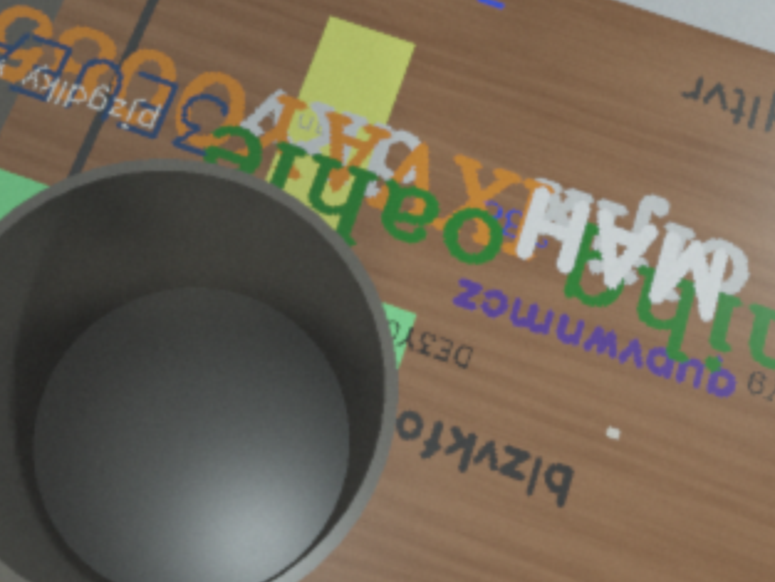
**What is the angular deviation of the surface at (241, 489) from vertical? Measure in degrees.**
roughly 90 deg

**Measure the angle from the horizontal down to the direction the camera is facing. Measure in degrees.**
roughly 72 deg

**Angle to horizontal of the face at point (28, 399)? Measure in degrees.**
roughly 88 deg

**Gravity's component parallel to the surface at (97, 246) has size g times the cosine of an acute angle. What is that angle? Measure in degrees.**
roughly 1 deg

